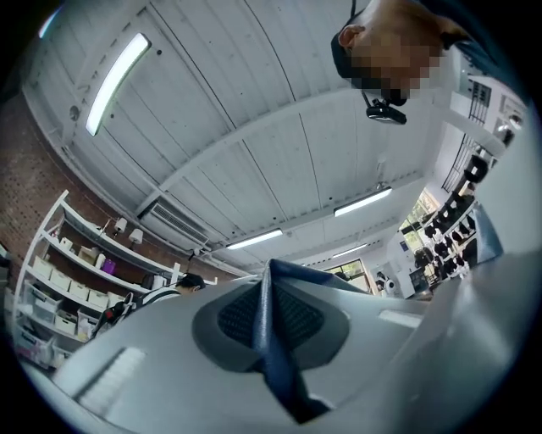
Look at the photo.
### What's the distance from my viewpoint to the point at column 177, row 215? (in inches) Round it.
86 inches

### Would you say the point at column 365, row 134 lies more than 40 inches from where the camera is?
Yes

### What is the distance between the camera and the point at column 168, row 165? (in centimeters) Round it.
156 centimeters

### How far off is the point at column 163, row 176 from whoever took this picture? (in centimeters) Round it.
167 centimeters

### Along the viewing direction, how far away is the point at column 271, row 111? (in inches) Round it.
50 inches

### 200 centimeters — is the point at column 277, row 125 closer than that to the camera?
Yes

